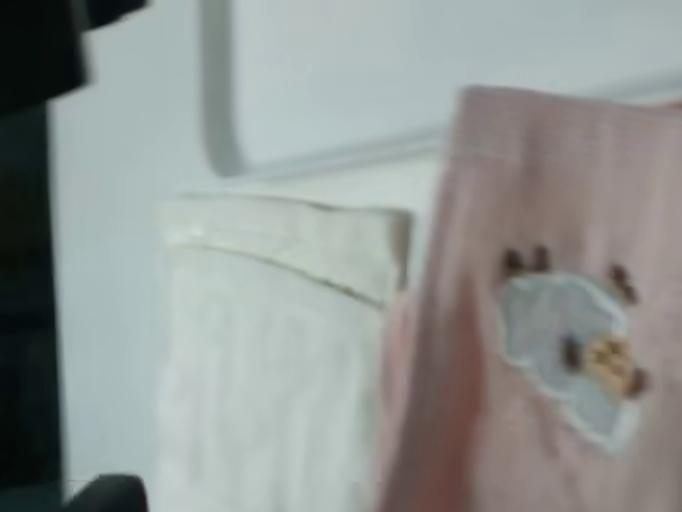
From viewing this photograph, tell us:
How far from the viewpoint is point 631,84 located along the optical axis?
235mm

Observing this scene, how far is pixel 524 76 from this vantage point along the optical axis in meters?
0.274

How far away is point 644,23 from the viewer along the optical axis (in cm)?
23.1

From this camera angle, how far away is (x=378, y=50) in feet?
1.143

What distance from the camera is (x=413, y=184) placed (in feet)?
1.077

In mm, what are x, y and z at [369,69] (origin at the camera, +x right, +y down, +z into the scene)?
(10, -68, 356)

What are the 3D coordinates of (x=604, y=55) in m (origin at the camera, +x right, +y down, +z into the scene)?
(0.067, -0.051, 0.244)

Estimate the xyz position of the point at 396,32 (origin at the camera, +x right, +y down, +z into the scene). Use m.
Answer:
(0.019, -0.077, 0.336)

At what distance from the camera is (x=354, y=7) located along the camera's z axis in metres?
0.360

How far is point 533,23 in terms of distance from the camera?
0.270 meters

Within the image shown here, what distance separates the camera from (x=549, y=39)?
263 mm

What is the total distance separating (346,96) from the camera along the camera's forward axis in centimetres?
37.2
